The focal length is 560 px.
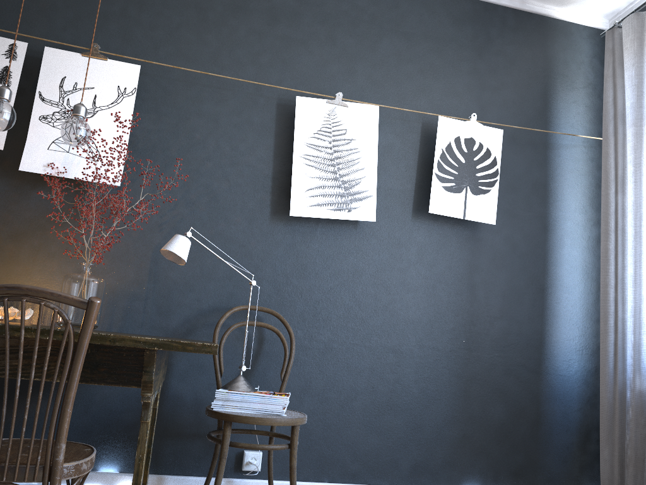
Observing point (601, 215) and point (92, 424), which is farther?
point (601, 215)

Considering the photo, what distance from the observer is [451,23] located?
11.1 feet

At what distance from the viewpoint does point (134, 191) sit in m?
2.84

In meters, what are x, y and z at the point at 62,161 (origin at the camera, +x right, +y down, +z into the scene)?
(-1.24, -0.43, 2.67)

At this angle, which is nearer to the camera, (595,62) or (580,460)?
(580,460)

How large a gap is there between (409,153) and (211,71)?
1188 millimetres

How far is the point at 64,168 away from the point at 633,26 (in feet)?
10.3

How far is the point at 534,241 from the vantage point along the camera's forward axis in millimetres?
3295

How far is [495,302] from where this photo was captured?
3181 millimetres

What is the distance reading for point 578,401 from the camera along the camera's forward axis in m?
3.20

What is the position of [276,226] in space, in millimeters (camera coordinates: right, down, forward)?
(-246, -133, 2969)

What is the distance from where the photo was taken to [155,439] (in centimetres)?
269

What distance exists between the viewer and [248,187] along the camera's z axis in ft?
9.73

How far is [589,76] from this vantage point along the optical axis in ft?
11.7

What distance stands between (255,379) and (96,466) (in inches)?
32.7

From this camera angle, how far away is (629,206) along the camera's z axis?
299 centimetres

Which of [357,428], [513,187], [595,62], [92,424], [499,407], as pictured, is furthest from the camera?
[595,62]

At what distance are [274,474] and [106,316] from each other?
1.14 metres

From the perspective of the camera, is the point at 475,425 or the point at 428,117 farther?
the point at 428,117

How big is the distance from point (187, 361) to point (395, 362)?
1084mm

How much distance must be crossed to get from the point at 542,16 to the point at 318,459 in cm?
299

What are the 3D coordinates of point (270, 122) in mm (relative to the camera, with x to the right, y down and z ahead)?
(-287, -703, 3048)

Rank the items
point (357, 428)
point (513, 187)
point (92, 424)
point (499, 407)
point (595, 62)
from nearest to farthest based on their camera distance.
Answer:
1. point (92, 424)
2. point (357, 428)
3. point (499, 407)
4. point (513, 187)
5. point (595, 62)
